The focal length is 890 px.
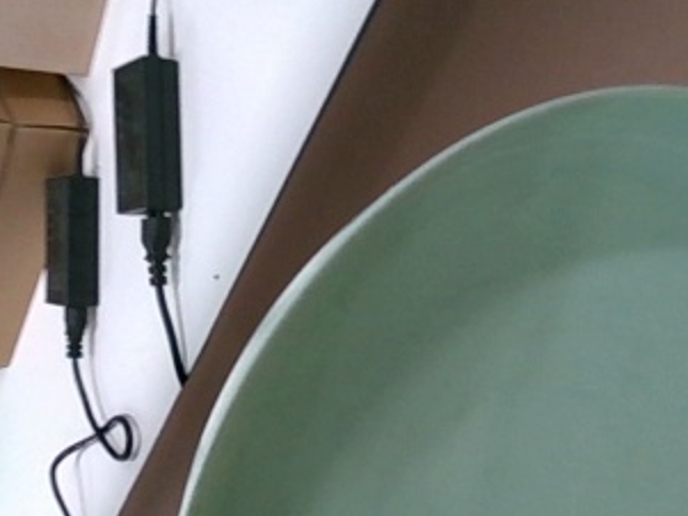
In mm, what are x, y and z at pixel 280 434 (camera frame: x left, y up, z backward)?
(11, -31, -153)

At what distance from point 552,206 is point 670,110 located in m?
0.026

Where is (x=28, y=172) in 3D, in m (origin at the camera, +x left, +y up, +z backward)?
(0.256, 0.070, -0.695)

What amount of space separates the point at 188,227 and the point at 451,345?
449 millimetres

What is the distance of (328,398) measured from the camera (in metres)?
0.157

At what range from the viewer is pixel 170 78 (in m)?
0.601

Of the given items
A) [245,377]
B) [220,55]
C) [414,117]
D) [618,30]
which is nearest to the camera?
[245,377]

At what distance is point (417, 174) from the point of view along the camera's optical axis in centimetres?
14.8

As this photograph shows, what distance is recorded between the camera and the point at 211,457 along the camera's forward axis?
0.142 meters

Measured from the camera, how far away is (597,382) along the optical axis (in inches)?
7.09

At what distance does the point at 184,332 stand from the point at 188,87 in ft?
0.545

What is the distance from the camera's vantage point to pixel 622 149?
16.5 cm

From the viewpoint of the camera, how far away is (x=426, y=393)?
16.6 cm

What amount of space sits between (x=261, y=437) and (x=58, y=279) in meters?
0.577

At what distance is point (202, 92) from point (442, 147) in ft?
0.724

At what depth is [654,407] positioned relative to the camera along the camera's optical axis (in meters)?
0.187

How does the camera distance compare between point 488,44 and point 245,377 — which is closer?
point 245,377

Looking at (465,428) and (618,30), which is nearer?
(465,428)

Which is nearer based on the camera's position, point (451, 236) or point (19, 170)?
point (451, 236)

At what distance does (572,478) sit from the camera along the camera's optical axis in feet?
0.598

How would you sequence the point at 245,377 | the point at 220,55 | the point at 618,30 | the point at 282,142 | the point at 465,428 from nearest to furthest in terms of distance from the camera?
1. the point at 245,377
2. the point at 465,428
3. the point at 618,30
4. the point at 282,142
5. the point at 220,55

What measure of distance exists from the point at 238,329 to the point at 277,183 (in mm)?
96

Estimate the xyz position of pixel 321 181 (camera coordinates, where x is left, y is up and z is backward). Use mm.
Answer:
(14, 42, -489)
